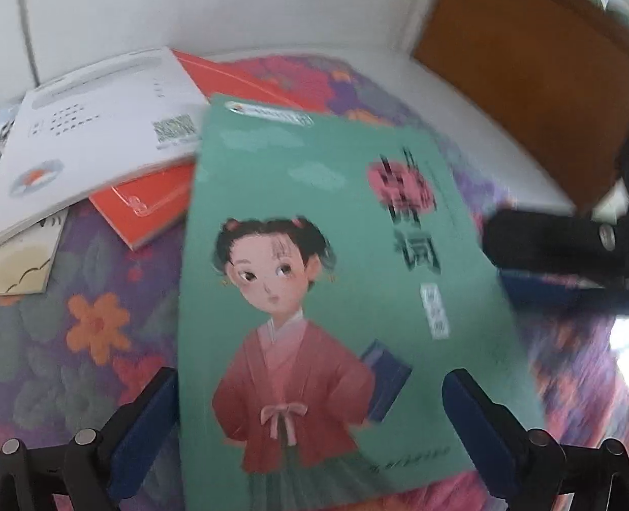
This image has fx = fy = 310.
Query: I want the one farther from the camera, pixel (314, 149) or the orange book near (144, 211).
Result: pixel (314, 149)
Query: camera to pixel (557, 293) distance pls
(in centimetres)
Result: 14.3
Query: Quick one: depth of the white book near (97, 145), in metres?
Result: 0.149
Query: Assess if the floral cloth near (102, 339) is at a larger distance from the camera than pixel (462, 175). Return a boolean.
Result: false
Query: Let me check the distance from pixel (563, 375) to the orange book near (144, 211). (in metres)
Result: 0.253
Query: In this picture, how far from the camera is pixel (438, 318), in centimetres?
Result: 13.8
